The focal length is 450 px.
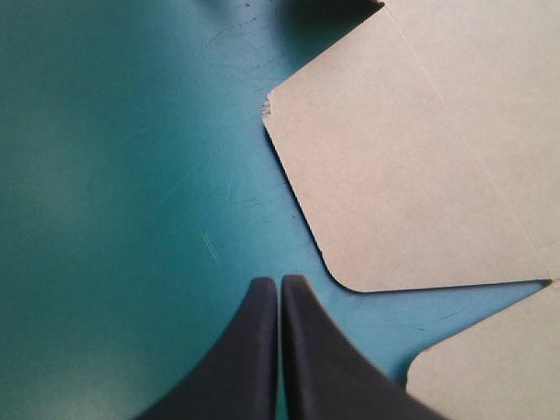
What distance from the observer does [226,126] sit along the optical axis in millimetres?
255

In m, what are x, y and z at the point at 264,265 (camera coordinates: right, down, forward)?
(-0.008, 0.027, 0.228)

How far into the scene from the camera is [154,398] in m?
0.21

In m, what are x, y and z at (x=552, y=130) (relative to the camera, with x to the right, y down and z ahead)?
(0.146, -0.043, 0.248)

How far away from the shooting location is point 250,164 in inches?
9.71

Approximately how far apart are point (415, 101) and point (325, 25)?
74 millimetres

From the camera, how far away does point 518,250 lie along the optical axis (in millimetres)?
226

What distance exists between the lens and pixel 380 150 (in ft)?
0.81

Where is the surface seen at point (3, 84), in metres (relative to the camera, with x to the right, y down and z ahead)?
(-0.166, -0.076, 0.270)

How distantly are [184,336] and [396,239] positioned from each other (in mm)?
114

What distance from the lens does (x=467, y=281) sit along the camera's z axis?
0.728ft

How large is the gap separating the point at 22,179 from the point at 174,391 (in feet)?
0.73

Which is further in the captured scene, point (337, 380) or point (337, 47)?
point (337, 47)

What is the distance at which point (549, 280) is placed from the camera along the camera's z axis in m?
0.22

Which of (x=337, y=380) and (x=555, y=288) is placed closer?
(x=337, y=380)

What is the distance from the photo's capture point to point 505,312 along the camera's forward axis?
0.710 ft

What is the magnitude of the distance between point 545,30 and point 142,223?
0.26 m

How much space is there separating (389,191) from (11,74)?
0.23 meters

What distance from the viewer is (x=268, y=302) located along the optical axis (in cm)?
10.0

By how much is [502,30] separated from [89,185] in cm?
25.4
